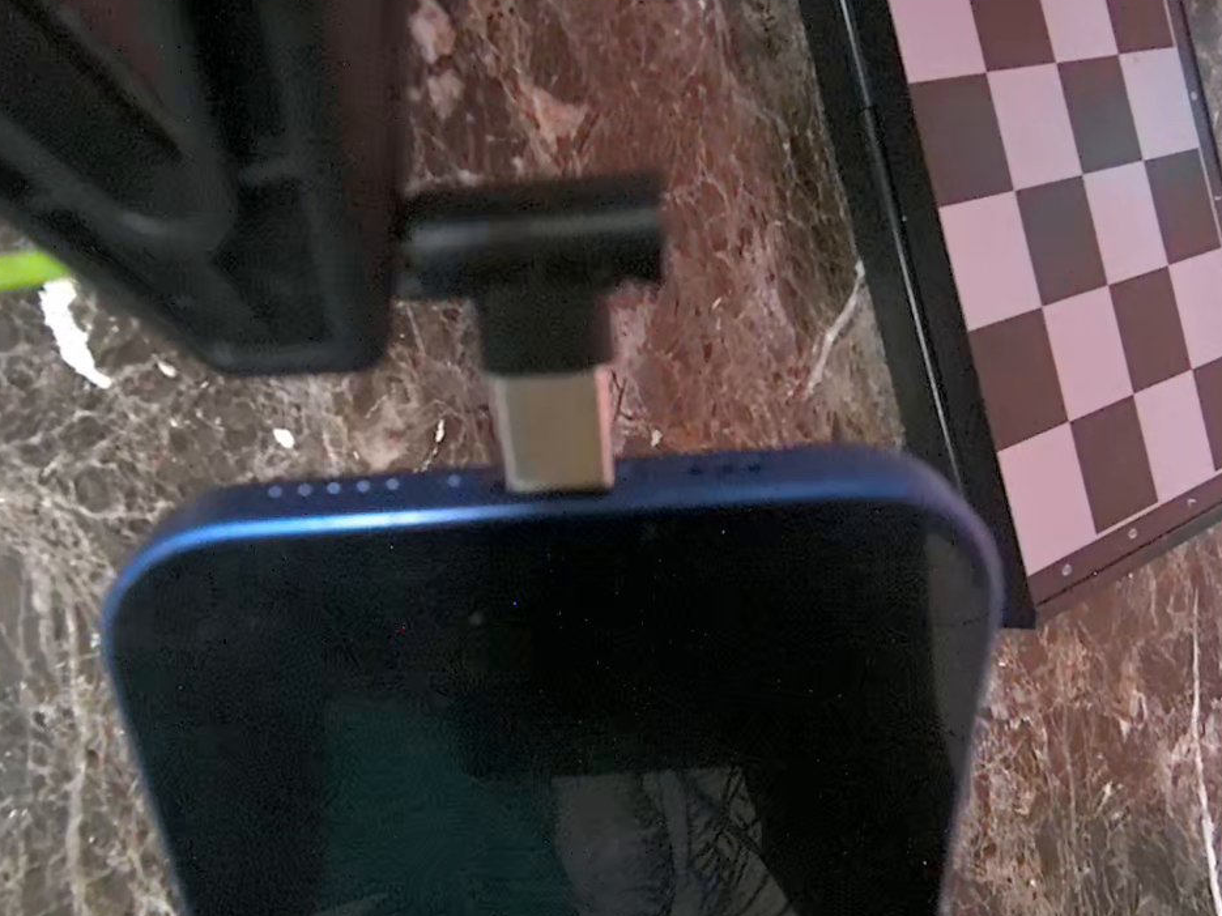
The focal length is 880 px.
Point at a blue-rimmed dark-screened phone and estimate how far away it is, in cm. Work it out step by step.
Position in the image: (550, 753)
Opposite edges: (165, 840), (948, 840)
Size in pixels = 948 - 165 = 783 px
Real size: about 6.8 cm
Distance = focal length * real size / size in pixels = 880 * 6.8 / 783 = 7.6 cm
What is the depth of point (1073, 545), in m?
0.248
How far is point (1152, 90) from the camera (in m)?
0.279
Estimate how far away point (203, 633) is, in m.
0.066
